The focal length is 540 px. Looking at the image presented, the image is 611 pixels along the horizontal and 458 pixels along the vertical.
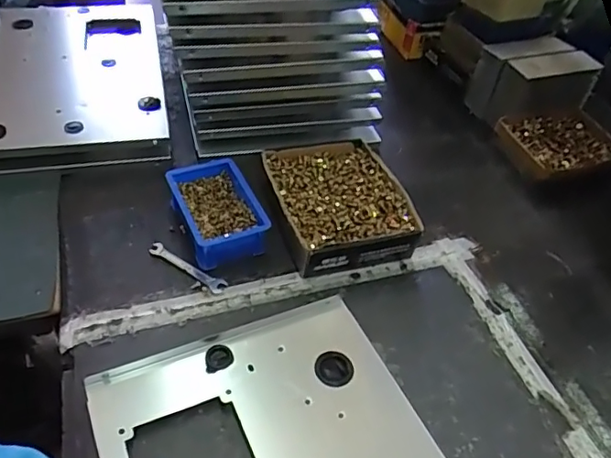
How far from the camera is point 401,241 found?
72.5 centimetres

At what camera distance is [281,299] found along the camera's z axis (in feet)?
2.24

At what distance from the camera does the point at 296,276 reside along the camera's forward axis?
0.71 meters

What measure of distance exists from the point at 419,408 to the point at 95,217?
0.49 meters

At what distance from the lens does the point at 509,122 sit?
98.0 cm

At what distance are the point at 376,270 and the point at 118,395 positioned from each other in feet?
1.20

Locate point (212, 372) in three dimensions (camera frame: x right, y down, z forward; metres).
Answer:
(-0.100, 0.154, 0.579)

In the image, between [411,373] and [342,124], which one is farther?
[342,124]

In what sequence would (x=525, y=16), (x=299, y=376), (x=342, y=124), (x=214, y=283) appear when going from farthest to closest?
(x=525, y=16) > (x=342, y=124) > (x=214, y=283) > (x=299, y=376)

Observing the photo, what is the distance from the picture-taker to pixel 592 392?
0.64 m

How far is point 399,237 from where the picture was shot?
0.72 m

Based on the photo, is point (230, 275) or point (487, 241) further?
point (487, 241)

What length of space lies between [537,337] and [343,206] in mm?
302

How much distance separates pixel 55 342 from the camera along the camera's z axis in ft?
1.99

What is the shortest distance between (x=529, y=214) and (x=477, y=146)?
0.17 metres

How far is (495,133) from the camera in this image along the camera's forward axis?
3.225 feet

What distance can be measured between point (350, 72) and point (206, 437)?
57.9 cm

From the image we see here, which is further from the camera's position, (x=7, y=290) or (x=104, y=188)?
(x=104, y=188)

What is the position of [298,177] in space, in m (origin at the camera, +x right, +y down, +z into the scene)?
(-0.011, -0.076, 0.798)

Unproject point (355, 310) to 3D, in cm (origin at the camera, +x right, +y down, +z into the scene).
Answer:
(6.2, 10.1, 67.9)

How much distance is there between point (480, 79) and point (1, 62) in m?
0.88

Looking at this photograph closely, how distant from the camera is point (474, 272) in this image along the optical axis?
2.497 ft

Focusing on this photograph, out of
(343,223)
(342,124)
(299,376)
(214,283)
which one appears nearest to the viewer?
(299,376)
